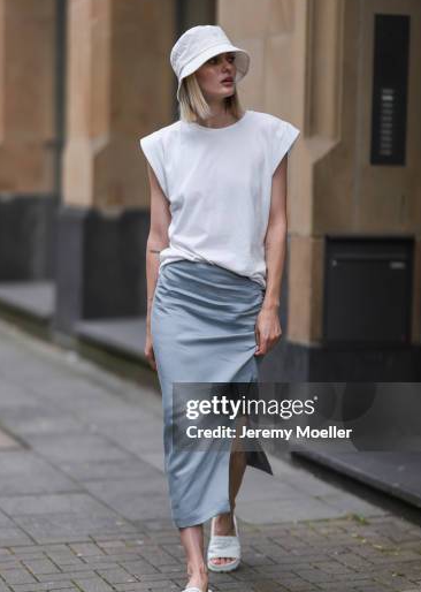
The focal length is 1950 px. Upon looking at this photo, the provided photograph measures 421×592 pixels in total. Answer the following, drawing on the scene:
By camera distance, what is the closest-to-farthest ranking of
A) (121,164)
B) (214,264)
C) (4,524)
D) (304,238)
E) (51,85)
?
(214,264) < (4,524) < (304,238) < (121,164) < (51,85)

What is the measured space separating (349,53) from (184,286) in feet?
11.5

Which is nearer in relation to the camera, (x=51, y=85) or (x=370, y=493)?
(x=370, y=493)

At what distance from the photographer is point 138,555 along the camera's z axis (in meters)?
8.13

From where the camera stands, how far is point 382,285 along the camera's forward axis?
10.7 meters

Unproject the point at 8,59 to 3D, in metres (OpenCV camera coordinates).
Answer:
(-2.03, -2.38, 19.62)

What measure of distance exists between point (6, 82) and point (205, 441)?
13.0 m

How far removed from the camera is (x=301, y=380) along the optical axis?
10556 millimetres

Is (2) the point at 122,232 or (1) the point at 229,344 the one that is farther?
(2) the point at 122,232

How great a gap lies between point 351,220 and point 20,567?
347cm

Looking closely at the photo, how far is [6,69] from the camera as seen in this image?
19.6m

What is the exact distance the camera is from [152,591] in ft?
24.4

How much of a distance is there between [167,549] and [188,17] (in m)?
8.41

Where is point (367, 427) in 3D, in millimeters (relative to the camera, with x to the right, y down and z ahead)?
(841, 706, 10439)

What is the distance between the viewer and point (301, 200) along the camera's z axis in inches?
413

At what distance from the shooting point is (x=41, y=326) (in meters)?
17.2

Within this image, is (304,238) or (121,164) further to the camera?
(121,164)

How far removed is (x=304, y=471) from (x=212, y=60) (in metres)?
3.77

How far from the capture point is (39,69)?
19901 millimetres

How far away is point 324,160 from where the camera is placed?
409 inches

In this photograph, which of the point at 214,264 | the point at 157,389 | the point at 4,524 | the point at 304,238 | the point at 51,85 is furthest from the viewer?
the point at 51,85

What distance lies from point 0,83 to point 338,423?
1002cm

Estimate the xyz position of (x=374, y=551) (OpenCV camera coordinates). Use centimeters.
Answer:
(70, 109, 832)
